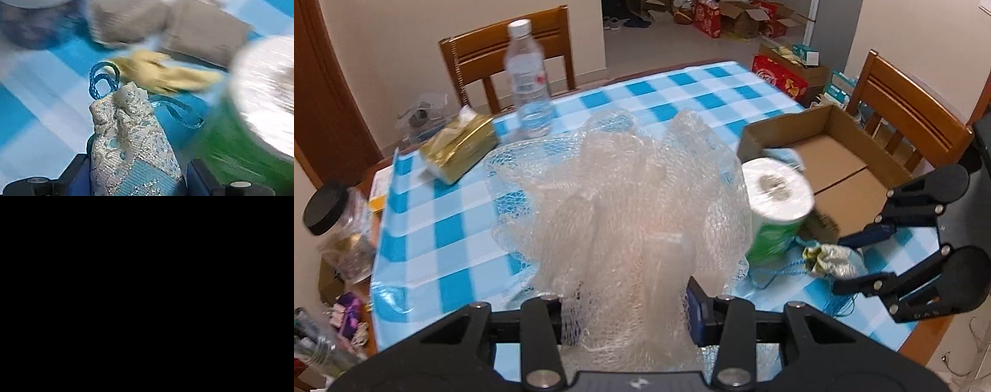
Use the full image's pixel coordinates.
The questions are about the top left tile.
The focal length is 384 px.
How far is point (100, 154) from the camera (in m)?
0.141
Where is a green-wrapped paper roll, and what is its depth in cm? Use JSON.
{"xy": [282, 121], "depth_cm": 21.9}
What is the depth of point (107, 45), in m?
0.350
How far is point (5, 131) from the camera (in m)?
0.298
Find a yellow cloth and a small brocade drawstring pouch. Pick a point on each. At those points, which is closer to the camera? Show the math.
Yellow cloth: pixel (169, 74), depth ≈ 32.9 cm
Small brocade drawstring pouch: pixel (135, 177), depth ≈ 13.5 cm
Comparison: 13.5 < 32.9
Closer: small brocade drawstring pouch
